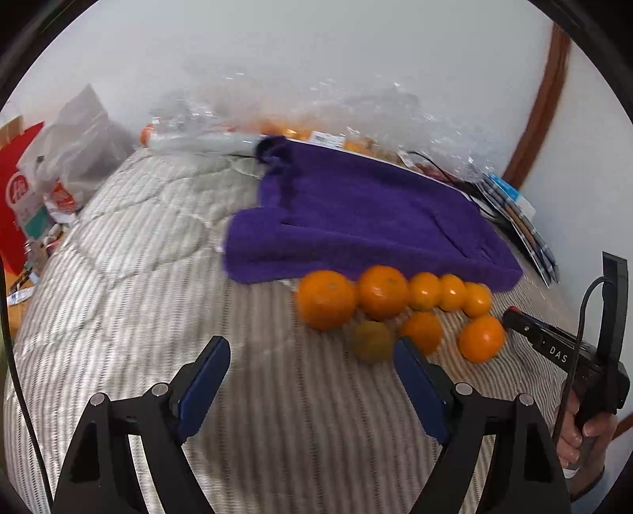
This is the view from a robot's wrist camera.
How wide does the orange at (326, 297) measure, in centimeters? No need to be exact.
4 centimeters.
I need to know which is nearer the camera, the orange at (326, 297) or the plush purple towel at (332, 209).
The orange.
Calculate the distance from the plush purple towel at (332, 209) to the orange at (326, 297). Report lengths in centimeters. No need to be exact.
14 centimeters.
